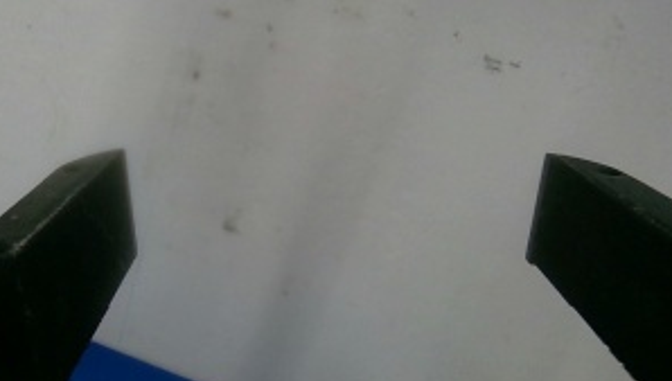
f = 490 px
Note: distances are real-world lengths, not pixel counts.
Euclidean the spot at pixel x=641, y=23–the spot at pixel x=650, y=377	0.19 metres
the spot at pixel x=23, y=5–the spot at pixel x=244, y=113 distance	0.13 metres
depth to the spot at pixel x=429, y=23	0.22 metres
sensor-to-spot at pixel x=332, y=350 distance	0.25 metres
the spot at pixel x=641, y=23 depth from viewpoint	0.22 metres
